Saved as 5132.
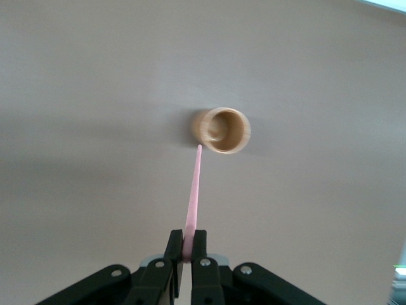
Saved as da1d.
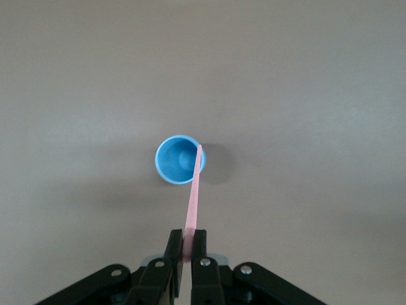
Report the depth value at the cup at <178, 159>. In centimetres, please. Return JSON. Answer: {"estimate_cm": 49.2}
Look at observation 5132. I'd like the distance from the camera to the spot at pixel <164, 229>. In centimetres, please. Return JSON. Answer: {"estimate_cm": 56.2}
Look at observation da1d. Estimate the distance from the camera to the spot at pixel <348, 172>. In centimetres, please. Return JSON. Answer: {"estimate_cm": 45.4}
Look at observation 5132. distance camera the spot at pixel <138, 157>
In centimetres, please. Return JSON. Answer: {"estimate_cm": 52.3}
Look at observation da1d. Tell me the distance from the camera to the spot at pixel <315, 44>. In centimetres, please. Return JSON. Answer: {"estimate_cm": 46.3}
